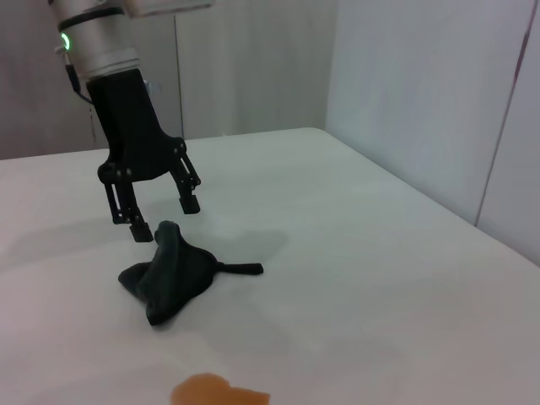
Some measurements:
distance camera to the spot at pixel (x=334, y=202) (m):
0.675
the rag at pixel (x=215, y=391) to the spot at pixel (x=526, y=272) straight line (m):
0.361
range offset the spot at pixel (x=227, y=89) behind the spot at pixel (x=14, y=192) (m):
1.015
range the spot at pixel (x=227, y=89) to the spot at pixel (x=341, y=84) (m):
0.854
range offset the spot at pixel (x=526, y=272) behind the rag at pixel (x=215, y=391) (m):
0.167
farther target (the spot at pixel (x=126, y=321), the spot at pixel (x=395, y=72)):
spot at pixel (x=395, y=72)
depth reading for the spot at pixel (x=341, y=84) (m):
0.877
